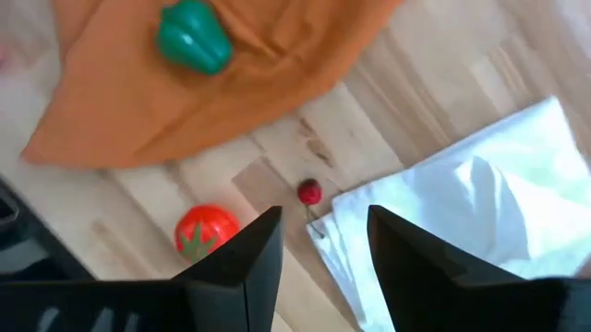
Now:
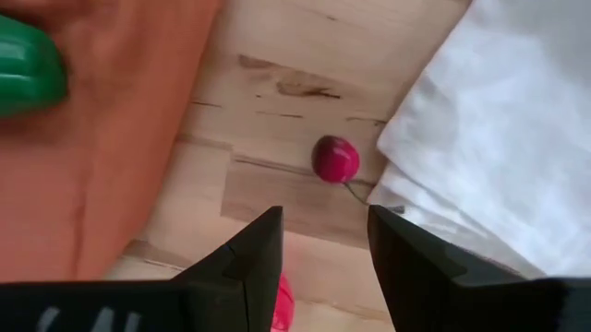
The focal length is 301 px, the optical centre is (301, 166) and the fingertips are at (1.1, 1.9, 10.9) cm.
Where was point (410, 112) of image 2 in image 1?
[355, 195]
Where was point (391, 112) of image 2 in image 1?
[348, 189]
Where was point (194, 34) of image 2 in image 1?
[294, 98]
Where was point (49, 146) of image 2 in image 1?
[183, 86]
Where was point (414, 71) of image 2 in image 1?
[368, 179]
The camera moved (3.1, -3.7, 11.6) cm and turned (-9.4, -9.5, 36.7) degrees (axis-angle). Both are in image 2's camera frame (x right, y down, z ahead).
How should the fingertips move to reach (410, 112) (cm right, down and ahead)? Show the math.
Match in image 1: (355, 195)
Lens distortion: small
Without the rotation = (355, 195) rotated by (9.4, 9.5, -36.7) degrees = (397, 93)
Shift in y = 93 - 112 = -19 px
Pixels from centre = 93 - 166 = -73 px
Depth = (focal length * move down - pixels from centre * move ahead) / shift = (301 * (-3.7) - (-73) * 11.6) / (-19) = (-1113.7 - (-846.8)) / (-19) = -266.9 / (-19) = 14.0 cm
Right of the camera = (x - centre x) * depth / focal length = (410 - 301) * 14.0 / 301 = 5.1 cm
Down from the camera = (y - centre y) * depth / focal length = (112 - 166) * 14.0 / 301 = -2.5 cm
From the fingertips = (right, down, depth) - fingertips = (5.1, -2.5, 14.0) - (1.1, 1.9, 10.9) = (4.0, -4.4, 3.1) cm
Between the fingers? no
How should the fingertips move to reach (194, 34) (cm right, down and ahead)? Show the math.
Match in image 1: (294, 98)
Lens distortion: small
Without the rotation = (294, 98) rotated by (9.4, 9.5, -36.7) degrees = (285, 50)
Shift in x = 285 - 194 = 91 px
Pixels from centre = 285 - 301 = -16 px
Depth = (focal length * move right - pixels from centre * move ahead) / shift = (301 * 3.1 - (-16) * 11.6) / 91 = (933.1 - (-185.6)) / 91 = 1118.7 / 91 = 12.3 cm
Right of the camera = (x - centre x) * depth / focal length = (194 - 301) * 12.3 / 301 = -4.4 cm
Down from the camera = (y - centre y) * depth / focal length = (34 - 166) * 12.3 / 301 = -5.4 cm
From the fingertips = (right, down, depth) - fingertips = (-4.4, -5.4, 12.3) - (1.1, 1.9, 10.9) = (-5.5, -7.3, 1.4) cm
Between the fingers? no
